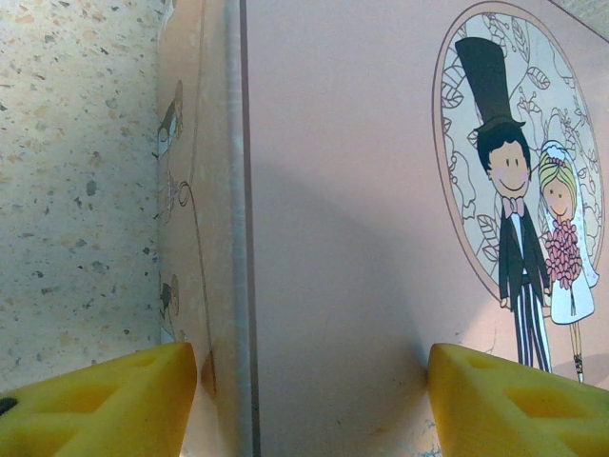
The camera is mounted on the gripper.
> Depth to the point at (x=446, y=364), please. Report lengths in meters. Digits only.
0.082
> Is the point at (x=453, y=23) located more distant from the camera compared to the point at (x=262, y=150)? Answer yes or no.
Yes.
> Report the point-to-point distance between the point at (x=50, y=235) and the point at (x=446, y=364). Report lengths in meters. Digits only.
0.129
